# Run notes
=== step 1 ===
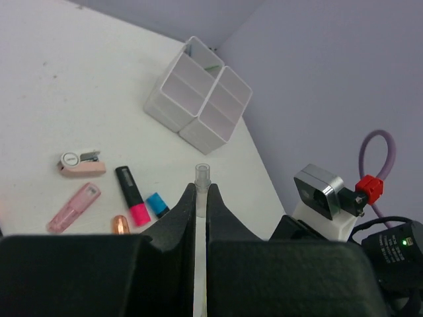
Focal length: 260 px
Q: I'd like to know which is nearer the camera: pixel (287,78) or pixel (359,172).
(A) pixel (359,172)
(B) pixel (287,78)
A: (A)
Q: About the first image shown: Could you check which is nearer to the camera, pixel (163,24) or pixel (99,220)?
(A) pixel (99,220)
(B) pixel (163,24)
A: (A)
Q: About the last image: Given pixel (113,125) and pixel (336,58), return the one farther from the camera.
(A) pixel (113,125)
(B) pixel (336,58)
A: (B)
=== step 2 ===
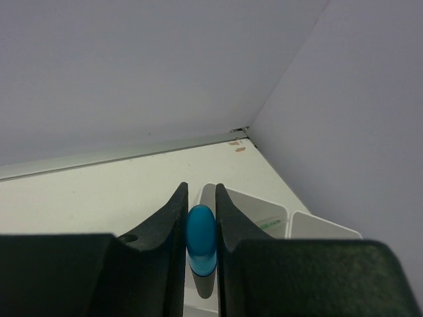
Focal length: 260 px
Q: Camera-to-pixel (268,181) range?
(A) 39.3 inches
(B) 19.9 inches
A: (B)
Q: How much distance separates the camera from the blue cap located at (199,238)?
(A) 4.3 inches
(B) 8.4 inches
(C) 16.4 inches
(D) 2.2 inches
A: (A)
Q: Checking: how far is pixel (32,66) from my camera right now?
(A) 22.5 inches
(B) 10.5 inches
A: (B)
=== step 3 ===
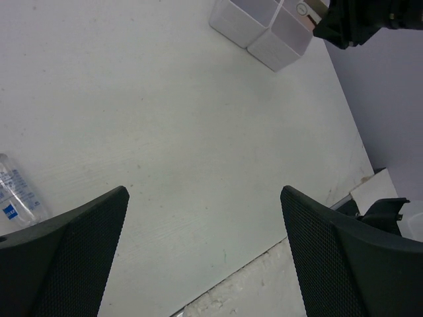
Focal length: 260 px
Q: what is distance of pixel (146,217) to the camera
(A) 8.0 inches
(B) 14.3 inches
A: (B)
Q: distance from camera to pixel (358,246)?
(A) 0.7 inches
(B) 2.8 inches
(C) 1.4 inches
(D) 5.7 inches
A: (B)
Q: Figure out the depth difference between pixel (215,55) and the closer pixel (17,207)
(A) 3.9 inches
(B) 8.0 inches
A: (B)
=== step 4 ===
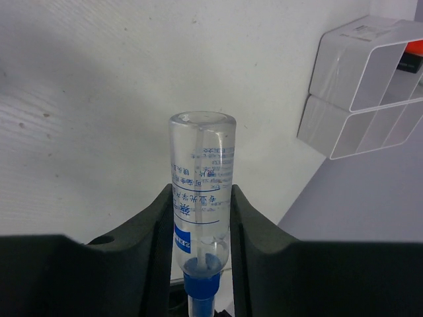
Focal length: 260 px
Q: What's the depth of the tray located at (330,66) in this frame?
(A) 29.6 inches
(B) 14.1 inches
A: (B)
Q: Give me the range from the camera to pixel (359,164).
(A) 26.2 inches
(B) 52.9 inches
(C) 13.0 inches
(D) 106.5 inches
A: (A)
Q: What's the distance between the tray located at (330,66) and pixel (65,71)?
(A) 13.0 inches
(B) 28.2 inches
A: (A)
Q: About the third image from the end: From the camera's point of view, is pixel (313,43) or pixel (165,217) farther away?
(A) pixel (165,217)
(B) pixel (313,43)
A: (B)
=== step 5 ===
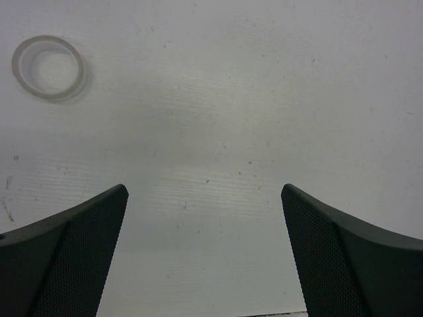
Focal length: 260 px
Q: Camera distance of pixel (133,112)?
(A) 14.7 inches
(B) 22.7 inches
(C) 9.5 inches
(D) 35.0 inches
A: (C)
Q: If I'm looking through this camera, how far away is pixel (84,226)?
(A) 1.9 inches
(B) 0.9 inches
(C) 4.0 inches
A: (C)
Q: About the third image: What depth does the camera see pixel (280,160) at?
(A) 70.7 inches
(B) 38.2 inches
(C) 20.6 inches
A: (C)
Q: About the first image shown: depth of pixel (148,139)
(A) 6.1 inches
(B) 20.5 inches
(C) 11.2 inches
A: (B)
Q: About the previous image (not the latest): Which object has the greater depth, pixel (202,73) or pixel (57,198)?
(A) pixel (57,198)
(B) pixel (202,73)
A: (B)
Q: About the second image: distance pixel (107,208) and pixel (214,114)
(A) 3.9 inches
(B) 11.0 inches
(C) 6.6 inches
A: (B)
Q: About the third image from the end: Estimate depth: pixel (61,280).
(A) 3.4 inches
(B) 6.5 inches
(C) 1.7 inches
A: (A)
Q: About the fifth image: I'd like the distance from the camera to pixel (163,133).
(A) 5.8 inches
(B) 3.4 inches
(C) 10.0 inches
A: (C)
